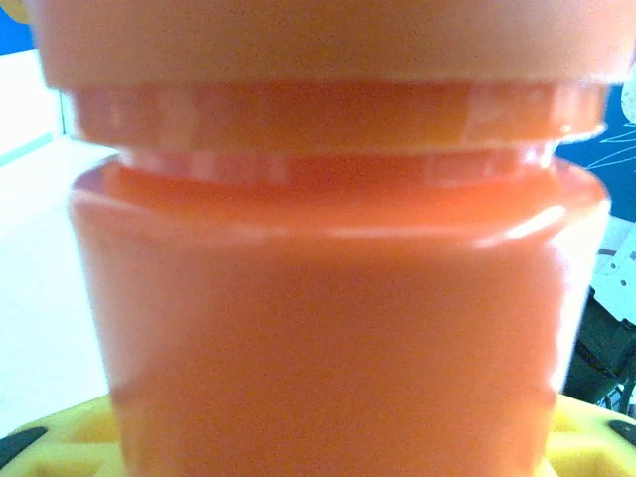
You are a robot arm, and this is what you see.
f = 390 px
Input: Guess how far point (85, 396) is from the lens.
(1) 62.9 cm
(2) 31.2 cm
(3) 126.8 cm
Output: 2
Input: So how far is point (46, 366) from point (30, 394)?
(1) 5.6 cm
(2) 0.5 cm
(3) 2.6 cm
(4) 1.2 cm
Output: 3
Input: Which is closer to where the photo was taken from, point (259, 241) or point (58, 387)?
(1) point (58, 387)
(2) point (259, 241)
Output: 2
